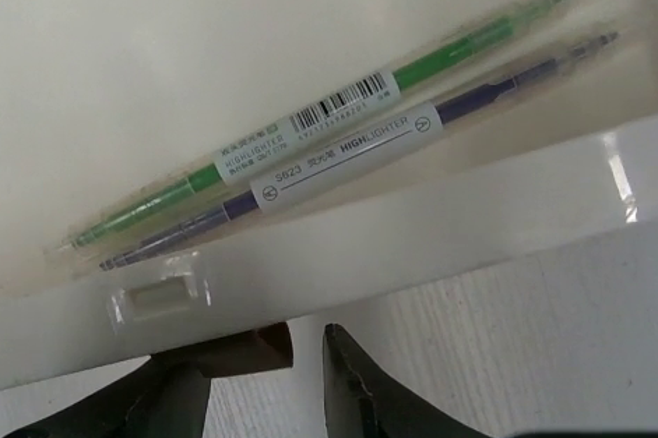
In the gripper's forward direction, the gap from the tips to the green pen at [303, 127] measures 0.044 m.
Seen from the wrist camera, the green pen at [303, 127] is offset from the fingertips by 0.010 m right.
